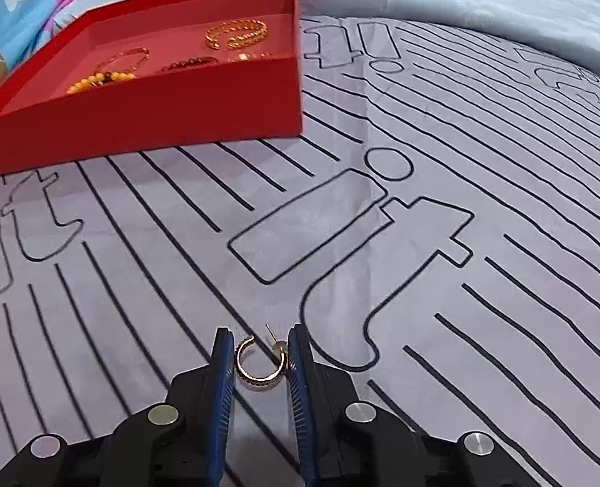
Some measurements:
The Euclidean distance from the tray at (148, 118) to the spot at (195, 258) measures 0.092 m.
The distance from the camera to the spot at (496, 91) is 0.244 m.
The camera sees the spot at (204, 324) at a depth of 0.144 m.
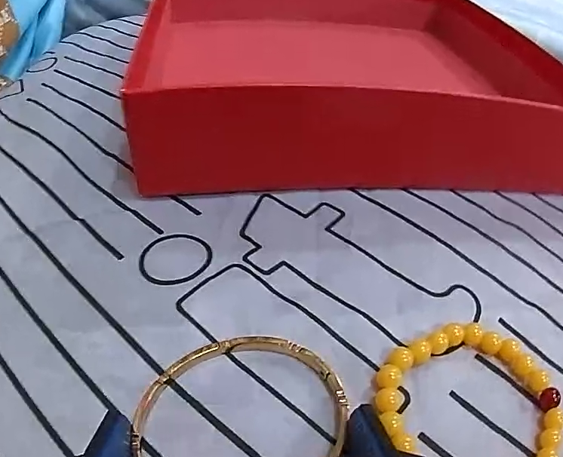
The Euclidean distance from the red box at (357, 123) to the grey striped bedsheet at (10, 334) measures 0.146 m.
The distance from the camera to the spot at (472, 75) is 0.318 m.
The camera sees the red box at (357, 123) at a depth of 0.174 m.
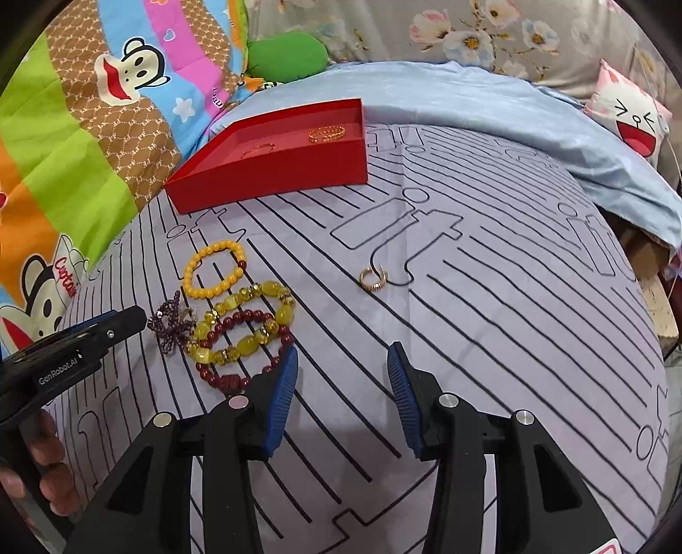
The Euclidean distance from the spot at (244, 364) to the red tray at (273, 170) measures 0.188 m.
The distance from the camera to the light blue blanket at (469, 102) is 0.383 m.
The camera sees the red tray at (273, 170) at a depth of 0.241 m.
